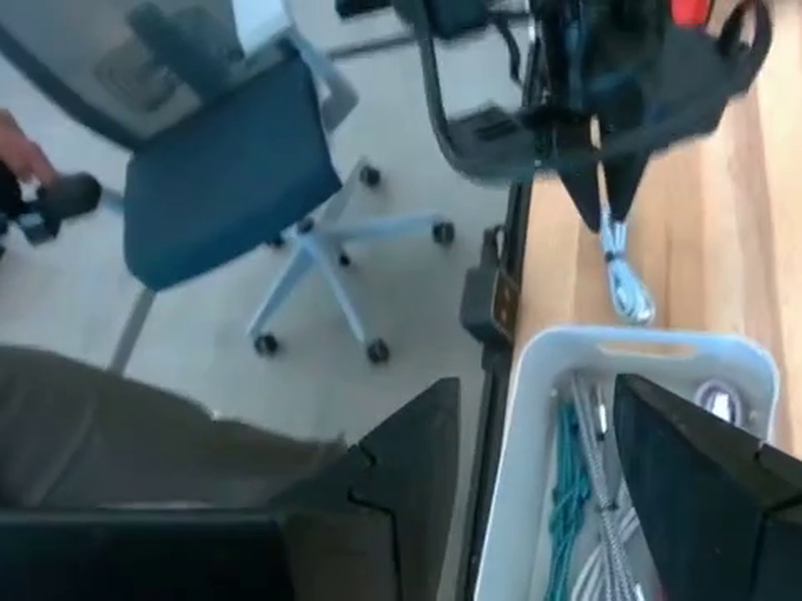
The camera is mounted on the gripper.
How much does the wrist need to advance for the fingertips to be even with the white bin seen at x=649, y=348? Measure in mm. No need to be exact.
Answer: about 208 millimeters
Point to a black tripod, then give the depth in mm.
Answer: This photo doesn't show any black tripod.
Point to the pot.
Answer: I'd need a view that shows the pot, and this one doesn't.
